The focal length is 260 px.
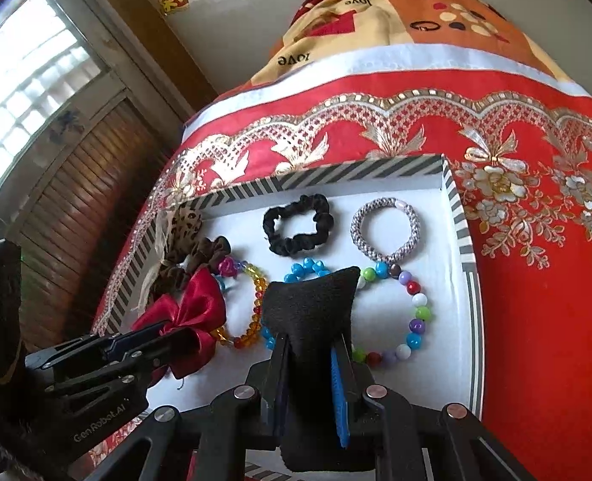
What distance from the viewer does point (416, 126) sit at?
24.1cm

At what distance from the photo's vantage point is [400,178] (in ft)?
0.66

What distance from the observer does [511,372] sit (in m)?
0.10

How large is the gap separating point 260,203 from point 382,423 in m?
0.23

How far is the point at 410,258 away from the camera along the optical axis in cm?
17.2

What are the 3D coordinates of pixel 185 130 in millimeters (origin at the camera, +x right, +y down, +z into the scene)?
(-221, -227, 463)

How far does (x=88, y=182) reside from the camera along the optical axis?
42.3 centimetres

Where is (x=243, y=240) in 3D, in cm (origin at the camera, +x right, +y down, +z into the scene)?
(-5.1, -0.1, 25.4)

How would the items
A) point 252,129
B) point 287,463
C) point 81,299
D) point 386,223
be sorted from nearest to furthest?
point 287,463, point 386,223, point 252,129, point 81,299

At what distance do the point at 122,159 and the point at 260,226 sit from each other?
485 mm

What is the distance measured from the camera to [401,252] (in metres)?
0.17

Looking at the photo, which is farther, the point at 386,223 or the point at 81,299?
the point at 81,299

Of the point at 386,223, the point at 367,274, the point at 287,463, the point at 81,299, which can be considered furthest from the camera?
the point at 81,299

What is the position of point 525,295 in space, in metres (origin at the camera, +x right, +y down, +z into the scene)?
(0.153, 0.030, 0.122)

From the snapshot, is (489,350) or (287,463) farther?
(489,350)

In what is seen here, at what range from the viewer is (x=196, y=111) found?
670 millimetres

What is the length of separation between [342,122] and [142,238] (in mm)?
274

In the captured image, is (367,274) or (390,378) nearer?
(390,378)

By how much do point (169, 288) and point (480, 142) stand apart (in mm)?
349

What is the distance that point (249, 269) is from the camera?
221mm

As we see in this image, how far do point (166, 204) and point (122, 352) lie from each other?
311 millimetres

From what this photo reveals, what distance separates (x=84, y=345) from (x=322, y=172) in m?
0.23

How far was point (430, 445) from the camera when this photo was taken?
53 millimetres
